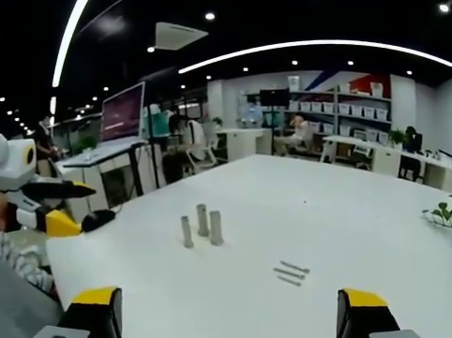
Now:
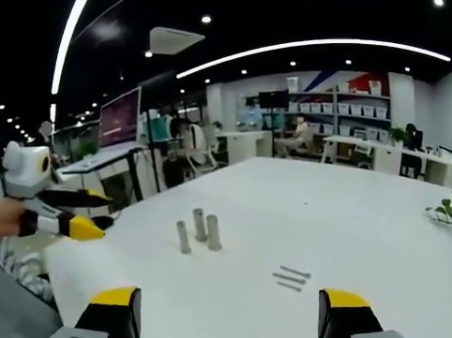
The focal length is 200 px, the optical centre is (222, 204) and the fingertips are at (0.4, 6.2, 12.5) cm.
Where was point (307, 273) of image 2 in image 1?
[306, 269]
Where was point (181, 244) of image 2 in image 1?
[184, 239]
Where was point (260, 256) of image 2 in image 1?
[260, 251]
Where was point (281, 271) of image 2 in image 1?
[282, 266]
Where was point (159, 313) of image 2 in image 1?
[162, 306]
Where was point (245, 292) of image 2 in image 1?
[246, 286]
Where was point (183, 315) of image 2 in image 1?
[185, 309]
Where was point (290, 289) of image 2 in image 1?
[290, 284]
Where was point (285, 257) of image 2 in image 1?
[285, 254]
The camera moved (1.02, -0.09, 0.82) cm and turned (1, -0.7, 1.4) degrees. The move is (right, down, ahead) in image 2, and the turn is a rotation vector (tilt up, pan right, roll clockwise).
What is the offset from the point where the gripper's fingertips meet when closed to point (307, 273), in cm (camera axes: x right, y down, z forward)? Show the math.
In image 1: (306, 269)
Lens distortion: too large to triangulate
Depth by eye ~ 28.2 cm
Right of the camera ~ 13.3 cm
Down from the camera ~ 11.0 cm
Offset = (right, down, depth) - fingertips = (13.3, 11.0, 28.2) - (0.4, 6.2, 12.5) = (12.9, 4.8, 15.7) cm
Between the fingers? no
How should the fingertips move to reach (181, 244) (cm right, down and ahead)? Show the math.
In image 1: (184, 239)
Lens distortion: small
With the camera's turn undone = (184, 239) rotated by (-1, 0.7, -1.4) degrees = (187, 243)
Shift in x = 187 - 181 = 6 px, too small to triangulate
Depth by eye ~ 36.7 cm
Right of the camera ~ -7.9 cm
Down from the camera ~ 7.6 cm
Offset = (right, down, depth) - fingertips = (-7.9, 7.6, 36.7) - (0.4, 6.2, 12.5) = (-8.3, 1.4, 24.2) cm
Between the fingers? no
